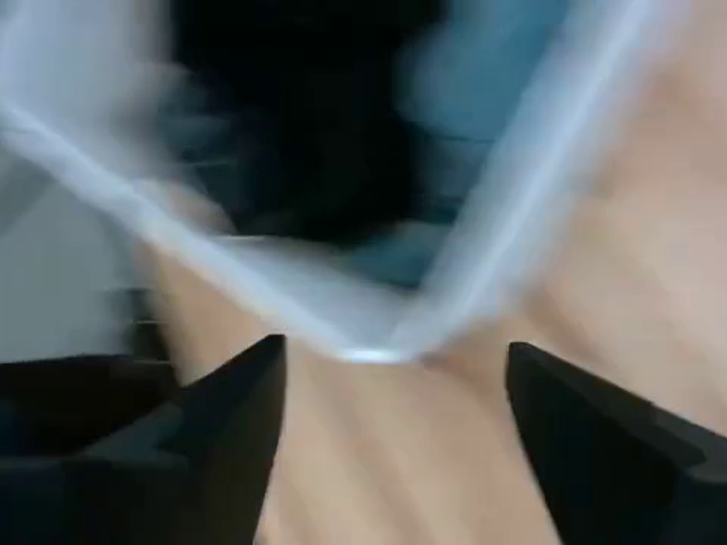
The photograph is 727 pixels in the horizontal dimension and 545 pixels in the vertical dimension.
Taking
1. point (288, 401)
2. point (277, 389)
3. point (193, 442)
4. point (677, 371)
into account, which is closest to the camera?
point (193, 442)

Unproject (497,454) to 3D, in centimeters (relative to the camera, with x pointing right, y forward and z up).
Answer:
(9.2, 33.6, -12.6)

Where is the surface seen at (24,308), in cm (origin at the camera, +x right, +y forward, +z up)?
(-124.4, 175.1, -13.1)

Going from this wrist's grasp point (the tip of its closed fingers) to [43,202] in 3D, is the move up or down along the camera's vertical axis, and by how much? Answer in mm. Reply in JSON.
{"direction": "up", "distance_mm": 277}

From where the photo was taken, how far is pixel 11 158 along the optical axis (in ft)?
6.032

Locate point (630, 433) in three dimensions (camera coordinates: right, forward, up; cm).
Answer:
(3.7, 6.7, -2.2)

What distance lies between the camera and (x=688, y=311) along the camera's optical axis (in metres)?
0.305

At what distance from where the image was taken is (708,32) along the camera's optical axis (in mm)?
310

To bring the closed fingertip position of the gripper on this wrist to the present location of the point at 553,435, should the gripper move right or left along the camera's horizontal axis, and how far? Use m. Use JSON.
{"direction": "right", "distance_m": 0.025}

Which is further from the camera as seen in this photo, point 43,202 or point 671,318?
point 43,202

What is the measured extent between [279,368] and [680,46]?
35.1cm

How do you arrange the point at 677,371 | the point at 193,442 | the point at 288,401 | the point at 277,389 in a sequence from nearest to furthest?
the point at 193,442
the point at 277,389
the point at 677,371
the point at 288,401

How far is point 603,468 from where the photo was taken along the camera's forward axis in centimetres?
7.3

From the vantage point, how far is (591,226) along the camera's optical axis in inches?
12.96

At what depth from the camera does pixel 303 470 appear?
389 millimetres

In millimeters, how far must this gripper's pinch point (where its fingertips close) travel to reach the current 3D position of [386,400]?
270

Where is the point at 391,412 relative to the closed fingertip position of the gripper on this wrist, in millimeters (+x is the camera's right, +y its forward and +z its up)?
(12, 257, -86)

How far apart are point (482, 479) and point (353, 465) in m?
0.097

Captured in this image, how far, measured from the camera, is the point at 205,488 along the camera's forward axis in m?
0.062

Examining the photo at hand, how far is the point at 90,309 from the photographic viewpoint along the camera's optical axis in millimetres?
1622

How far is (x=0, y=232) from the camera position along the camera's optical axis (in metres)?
1.836

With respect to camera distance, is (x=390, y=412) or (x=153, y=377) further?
(x=153, y=377)

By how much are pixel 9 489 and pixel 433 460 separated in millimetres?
348

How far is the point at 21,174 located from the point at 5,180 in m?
0.101

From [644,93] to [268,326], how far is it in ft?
1.070

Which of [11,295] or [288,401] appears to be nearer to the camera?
[288,401]

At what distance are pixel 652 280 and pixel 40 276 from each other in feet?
6.430
